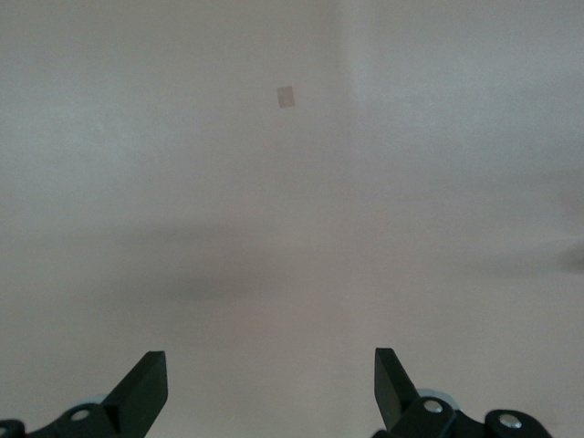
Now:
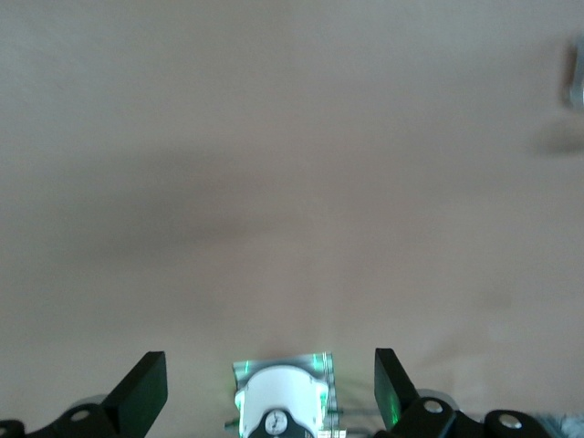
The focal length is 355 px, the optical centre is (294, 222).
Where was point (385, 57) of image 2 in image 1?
[430, 180]
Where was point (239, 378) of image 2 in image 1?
out of view
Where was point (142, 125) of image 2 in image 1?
[212, 217]
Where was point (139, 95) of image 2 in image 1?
[214, 193]
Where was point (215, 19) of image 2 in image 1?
[289, 140]
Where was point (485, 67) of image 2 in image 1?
[519, 194]
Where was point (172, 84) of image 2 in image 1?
[244, 186]
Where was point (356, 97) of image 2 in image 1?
[402, 210]
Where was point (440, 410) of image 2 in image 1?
on the gripper
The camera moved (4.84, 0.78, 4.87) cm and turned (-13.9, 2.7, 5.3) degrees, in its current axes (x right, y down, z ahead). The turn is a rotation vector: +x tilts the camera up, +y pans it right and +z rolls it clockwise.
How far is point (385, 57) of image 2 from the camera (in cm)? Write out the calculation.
Same point in image 1: (430, 180)
Lens distortion: small
Without the rotation = (430, 180) rotated by (13.9, -2.7, -5.3) degrees = (410, 77)
Parallax in x = 410 − 385 = 25 px
Pixels from centre = 410 − 294 = 116 px
Depth = (focal length × move right − pixels from centre × move ahead) / parallax = (355 × 4.84 − 116 × 4.87) / 25 = (1718.2 − 564.92) / 25 = 1153.28 / 25 = 46.1 cm
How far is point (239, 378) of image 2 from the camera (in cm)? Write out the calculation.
Same point in image 1: out of view, so can't triangulate
Estimated depth ≈ 69.4 cm
